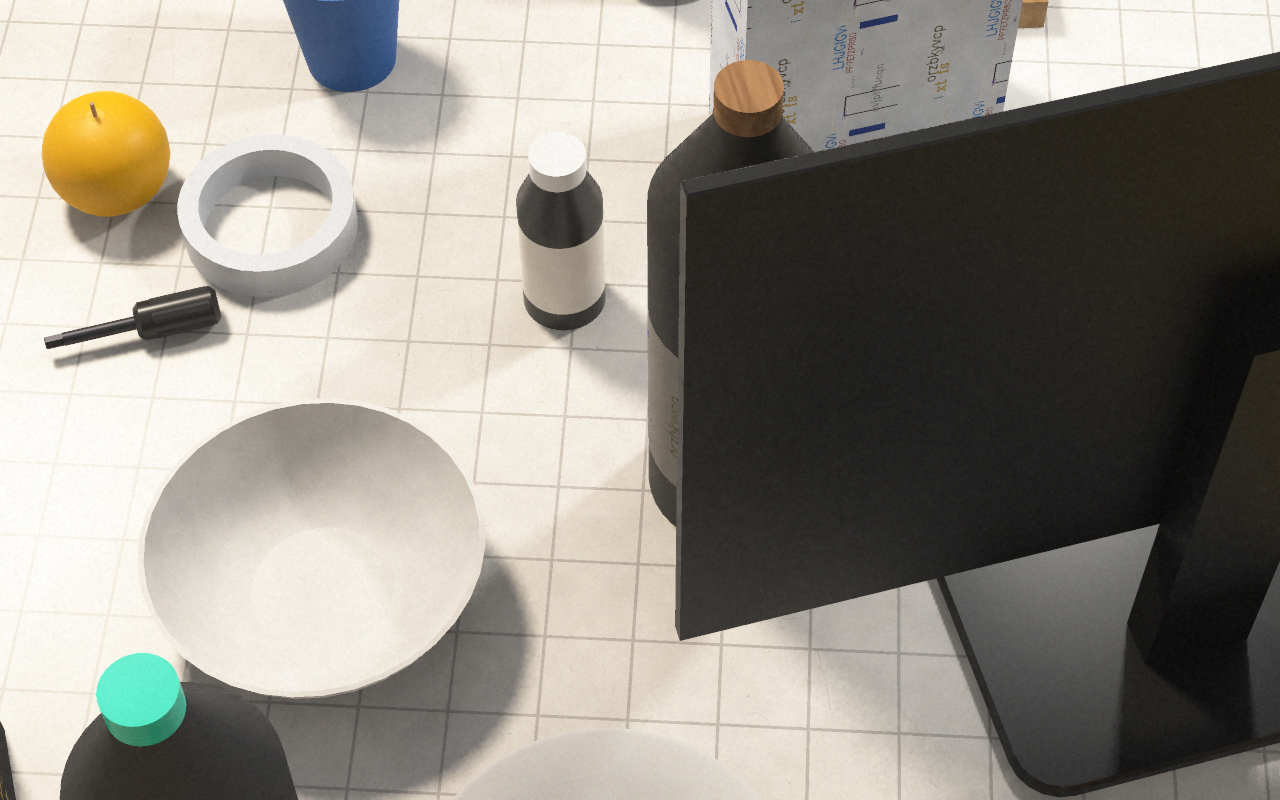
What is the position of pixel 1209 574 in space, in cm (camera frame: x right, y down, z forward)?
(27.1, 8.3, 115.2)

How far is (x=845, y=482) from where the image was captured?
1043mm

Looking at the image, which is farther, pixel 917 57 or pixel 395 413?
pixel 917 57

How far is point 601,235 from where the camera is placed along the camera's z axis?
1304 mm

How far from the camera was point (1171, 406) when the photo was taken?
3.496 feet

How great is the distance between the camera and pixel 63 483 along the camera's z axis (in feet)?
4.248

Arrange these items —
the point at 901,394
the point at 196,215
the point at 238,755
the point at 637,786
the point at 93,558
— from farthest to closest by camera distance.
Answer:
the point at 196,215, the point at 93,558, the point at 637,786, the point at 901,394, the point at 238,755

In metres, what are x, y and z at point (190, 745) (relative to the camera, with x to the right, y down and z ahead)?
(-0.166, 0.128, 0.897)

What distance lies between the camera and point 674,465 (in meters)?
1.229

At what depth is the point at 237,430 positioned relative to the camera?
125.6cm

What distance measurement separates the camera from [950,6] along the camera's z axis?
1321 mm

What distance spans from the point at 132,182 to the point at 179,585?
25.6cm

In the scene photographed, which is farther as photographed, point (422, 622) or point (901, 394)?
point (422, 622)

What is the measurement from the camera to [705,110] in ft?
4.721

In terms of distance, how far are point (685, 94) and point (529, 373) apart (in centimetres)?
22.1

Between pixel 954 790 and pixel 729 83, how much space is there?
1.246ft

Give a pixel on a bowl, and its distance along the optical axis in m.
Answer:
(311, 548), 1.267 m

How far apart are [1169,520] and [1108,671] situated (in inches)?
4.46
